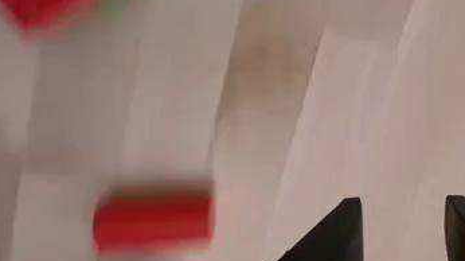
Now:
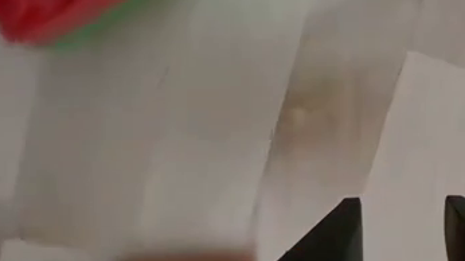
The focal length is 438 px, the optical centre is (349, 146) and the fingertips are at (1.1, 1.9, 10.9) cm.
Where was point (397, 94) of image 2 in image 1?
[317, 60]
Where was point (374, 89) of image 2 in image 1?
[299, 56]
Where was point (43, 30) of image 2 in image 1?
[49, 25]
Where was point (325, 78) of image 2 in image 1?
[261, 47]
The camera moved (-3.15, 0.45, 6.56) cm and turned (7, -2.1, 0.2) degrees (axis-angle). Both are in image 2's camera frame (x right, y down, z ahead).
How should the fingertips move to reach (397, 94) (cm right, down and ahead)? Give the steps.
Match in image 1: (317, 60)
Lens distortion: small
With the camera's turn undone = (317, 60) rotated by (-7, 2.1, -0.2) degrees = (333, 115)
Parallax in x = 333 - 397 = -64 px
Pixels from centre = 333 - 349 = -16 px
Depth = (focal length * move right - pixels from centre * move ahead) / parallax = (438 * (-3.15) - (-16) * 6.56) / (-64) = (-1379.7 - (-104.96)) / (-64) = -1274.74 / (-64) = 19.9 cm
Right of the camera = (x - centre x) * depth / focal length = (397 - 349) * 19.9 / 438 = 2.2 cm
Down from the camera = (y - centre y) * depth / focal length = (94 - 146) * 19.9 / 438 = -2.4 cm
From the fingertips = (right, down, depth) - fingertips = (2.2, -2.4, 19.9) - (1.1, 1.9, 10.9) = (1.1, -4.3, 9.0) cm
Between the fingers? no
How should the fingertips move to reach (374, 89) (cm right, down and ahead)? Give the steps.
Match in image 1: (299, 56)
Lens distortion: small
With the camera's turn undone = (299, 56) rotated by (-7, 2.1, -0.2) degrees = (316, 111)
Parallax in x = 316 - 374 = -58 px
Pixels from centre = 316 - 349 = -33 px
Depth = (focal length * move right - pixels from centre * move ahead) / parallax = (438 * (-3.15) - (-33) * 6.56) / (-58) = (-1379.7 - (-216.48)) / (-58) = -1163.22 / (-58) = 20.1 cm
Right of the camera = (x - centre x) * depth / focal length = (374 - 349) * 20.1 / 438 = 1.1 cm
Down from the camera = (y - centre y) * depth / focal length = (89 - 146) * 20.1 / 438 = -2.6 cm
From the fingertips = (right, down, depth) - fingertips = (1.1, -2.6, 20.1) - (1.1, 1.9, 10.9) = (0.0, -4.5, 9.2) cm
Between the fingers? no
